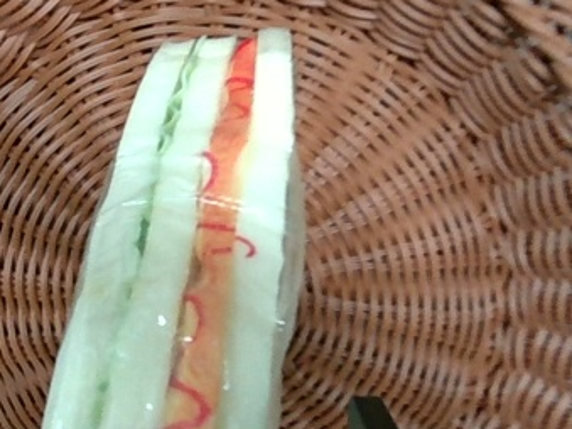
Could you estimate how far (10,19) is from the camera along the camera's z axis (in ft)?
0.709

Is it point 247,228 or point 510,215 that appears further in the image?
point 510,215

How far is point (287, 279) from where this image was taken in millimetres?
168

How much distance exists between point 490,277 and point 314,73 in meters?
0.098

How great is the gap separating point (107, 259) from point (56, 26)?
11.1 centimetres

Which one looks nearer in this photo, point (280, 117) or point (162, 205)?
point (162, 205)

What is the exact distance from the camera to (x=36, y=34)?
0.745 ft

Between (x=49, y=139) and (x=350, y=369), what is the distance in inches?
5.60

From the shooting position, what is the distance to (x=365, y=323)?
0.249 metres

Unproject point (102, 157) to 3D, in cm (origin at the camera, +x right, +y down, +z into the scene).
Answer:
(-6.9, -2.1, 23.7)

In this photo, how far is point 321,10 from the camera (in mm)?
236

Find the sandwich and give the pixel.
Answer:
[178,308]

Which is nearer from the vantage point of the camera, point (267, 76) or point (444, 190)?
point (267, 76)

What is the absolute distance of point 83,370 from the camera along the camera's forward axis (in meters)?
0.142

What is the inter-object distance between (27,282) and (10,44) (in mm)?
90

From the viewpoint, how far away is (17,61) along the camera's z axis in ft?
0.757

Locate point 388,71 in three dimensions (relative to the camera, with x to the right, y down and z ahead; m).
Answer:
(0.036, -0.051, 0.237)

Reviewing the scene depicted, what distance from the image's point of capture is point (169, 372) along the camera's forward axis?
0.142 metres
